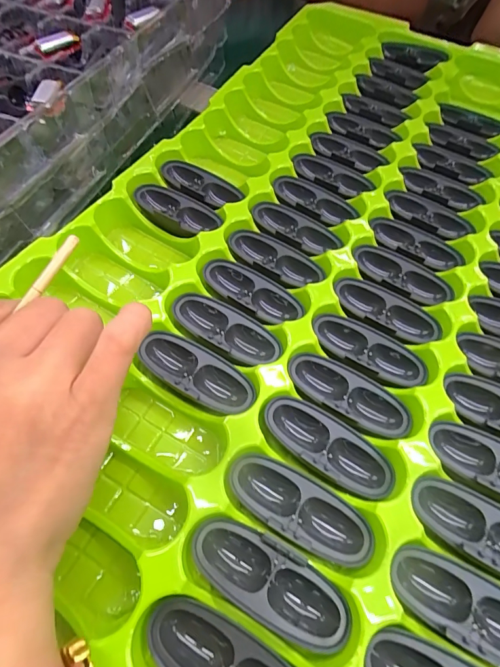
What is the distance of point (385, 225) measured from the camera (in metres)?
0.26

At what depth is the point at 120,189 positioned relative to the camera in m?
0.24

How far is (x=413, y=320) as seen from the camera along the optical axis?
0.738ft

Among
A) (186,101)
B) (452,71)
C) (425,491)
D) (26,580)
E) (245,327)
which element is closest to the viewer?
(26,580)

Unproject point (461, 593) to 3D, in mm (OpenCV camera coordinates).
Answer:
(87, 106, 152)

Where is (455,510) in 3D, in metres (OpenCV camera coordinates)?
(0.093, 0.080, 0.169)

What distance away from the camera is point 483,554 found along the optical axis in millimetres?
154

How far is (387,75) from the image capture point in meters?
0.33

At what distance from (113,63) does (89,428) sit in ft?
0.99

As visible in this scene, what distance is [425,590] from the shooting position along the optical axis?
0.502 feet

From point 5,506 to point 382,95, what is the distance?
0.38 meters

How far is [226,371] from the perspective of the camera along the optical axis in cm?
19.7

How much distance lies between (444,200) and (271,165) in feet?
0.41

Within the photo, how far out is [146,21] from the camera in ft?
1.05

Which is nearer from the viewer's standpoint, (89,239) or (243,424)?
(243,424)

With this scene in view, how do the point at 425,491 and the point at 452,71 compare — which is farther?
the point at 452,71

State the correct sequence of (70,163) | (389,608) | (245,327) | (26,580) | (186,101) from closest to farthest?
(26,580) → (389,608) → (245,327) → (70,163) → (186,101)

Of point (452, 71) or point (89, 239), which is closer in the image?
point (89, 239)

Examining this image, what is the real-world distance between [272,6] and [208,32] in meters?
0.34

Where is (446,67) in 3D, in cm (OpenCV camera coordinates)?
(17.2, -23.3, 32.4)

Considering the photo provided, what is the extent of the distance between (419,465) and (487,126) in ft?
0.96

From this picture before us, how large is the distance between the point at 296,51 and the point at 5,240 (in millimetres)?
317

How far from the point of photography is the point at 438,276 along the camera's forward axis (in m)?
0.24
